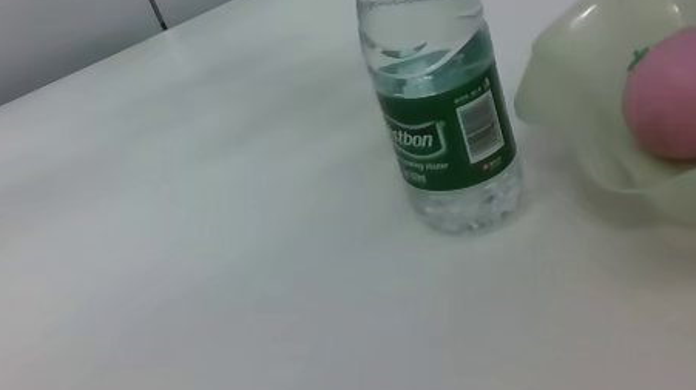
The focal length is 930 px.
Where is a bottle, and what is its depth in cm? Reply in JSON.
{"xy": [428, 53], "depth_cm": 41.3}
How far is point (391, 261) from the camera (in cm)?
46.9
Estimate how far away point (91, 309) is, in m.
0.519
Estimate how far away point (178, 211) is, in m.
0.577
